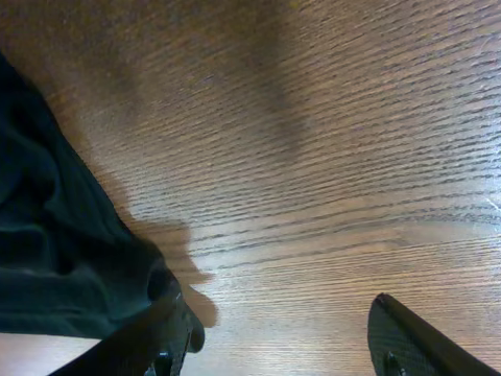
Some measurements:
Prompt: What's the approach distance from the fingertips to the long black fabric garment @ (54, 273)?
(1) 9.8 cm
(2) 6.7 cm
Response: 2

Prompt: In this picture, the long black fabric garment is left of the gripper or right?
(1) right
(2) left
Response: 2

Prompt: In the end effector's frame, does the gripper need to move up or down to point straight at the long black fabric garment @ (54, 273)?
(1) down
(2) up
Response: 1

